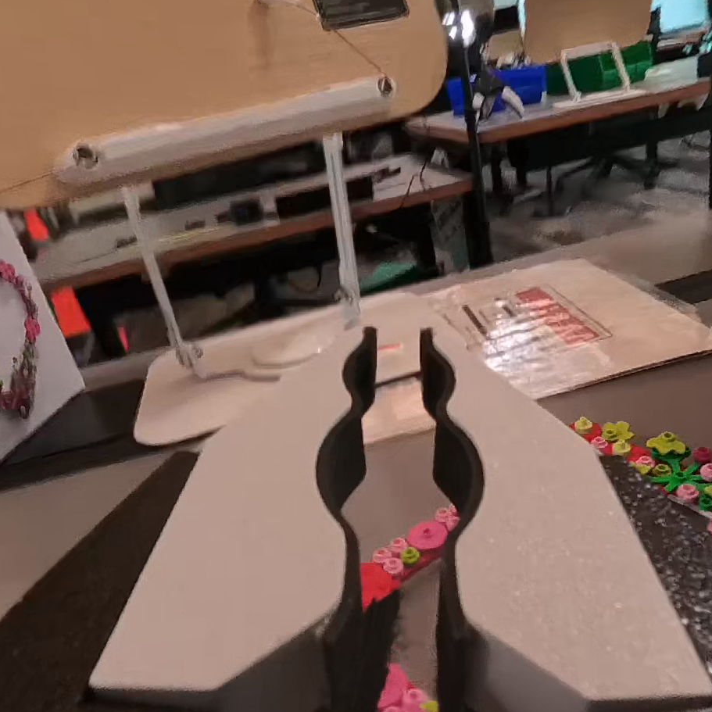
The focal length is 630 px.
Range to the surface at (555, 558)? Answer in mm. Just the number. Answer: 75
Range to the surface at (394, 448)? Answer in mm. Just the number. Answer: 333
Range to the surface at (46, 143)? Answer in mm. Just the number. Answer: 356
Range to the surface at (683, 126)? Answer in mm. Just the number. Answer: 1764
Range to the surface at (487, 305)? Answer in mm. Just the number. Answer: 487
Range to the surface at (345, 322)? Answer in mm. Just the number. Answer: 504
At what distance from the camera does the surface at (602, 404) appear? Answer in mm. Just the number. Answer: 329
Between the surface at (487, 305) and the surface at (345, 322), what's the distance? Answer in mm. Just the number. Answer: 112
